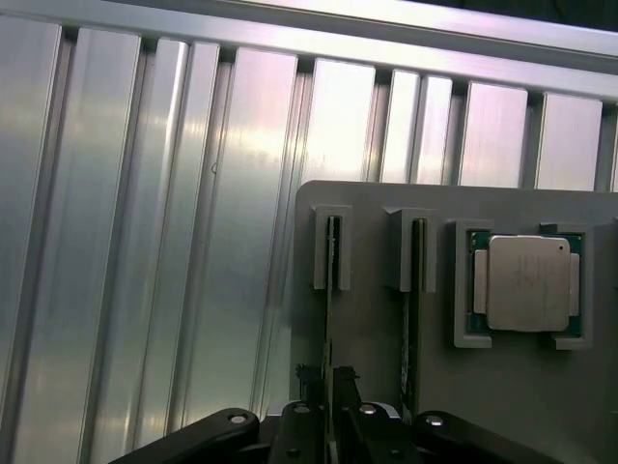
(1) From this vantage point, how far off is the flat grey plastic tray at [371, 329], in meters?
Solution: 0.18 metres
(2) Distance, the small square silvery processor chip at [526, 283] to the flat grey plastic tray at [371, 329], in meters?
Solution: 0.07 metres
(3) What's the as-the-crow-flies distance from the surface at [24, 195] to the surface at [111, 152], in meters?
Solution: 0.05 metres
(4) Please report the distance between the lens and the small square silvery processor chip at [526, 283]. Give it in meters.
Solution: 0.17 metres
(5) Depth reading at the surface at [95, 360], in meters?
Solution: 0.18 metres
